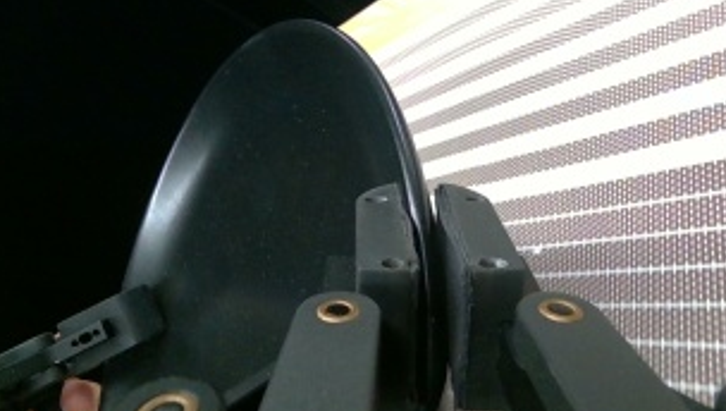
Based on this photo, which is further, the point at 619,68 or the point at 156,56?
the point at 156,56

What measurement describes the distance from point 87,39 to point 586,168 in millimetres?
1171

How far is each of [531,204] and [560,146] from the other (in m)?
0.03

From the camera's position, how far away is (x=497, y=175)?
0.25 metres

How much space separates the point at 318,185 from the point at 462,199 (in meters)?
0.09

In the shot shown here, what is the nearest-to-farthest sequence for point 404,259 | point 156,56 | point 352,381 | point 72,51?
point 352,381, point 404,259, point 72,51, point 156,56

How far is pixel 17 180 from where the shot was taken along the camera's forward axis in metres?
1.08

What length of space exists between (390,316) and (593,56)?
20.1cm

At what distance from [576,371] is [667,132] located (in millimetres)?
167

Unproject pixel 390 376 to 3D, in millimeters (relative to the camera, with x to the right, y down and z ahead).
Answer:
(4, 27, 81)

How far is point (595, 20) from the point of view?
0.779 feet

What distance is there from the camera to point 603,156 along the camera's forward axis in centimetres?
21.0

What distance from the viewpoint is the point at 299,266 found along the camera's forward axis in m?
0.18

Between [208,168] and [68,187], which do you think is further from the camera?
[68,187]

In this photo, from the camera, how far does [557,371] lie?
6.0 cm

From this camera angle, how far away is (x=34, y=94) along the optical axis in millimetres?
1066

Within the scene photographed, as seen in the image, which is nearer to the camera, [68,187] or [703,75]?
[703,75]

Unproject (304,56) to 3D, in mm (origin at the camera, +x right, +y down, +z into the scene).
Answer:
(-21, -54, 187)

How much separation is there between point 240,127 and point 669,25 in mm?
183

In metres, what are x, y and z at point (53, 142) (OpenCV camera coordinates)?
(-0.652, -0.134, 1.102)

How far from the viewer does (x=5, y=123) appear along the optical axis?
1.05 m

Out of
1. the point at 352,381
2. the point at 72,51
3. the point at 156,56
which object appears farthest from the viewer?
the point at 156,56

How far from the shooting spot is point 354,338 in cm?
6.7
